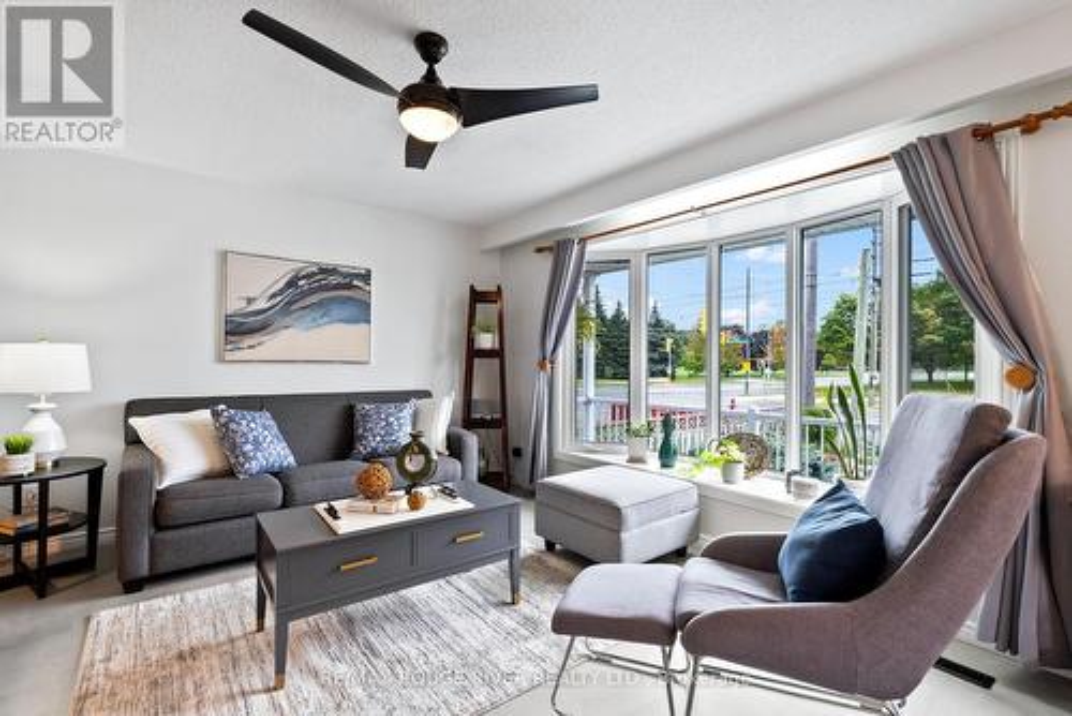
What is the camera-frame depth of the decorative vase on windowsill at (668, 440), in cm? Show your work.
Opposite edges: (667, 412), (667, 468)
True size across the line of sight ≈ 39.5 cm
Apparent size = 468 - 412 = 56 px
Focal length ≈ 490 px
Depth = focal length * true size / apparent size = 490 * 39.5 / 56 = 345.6 cm
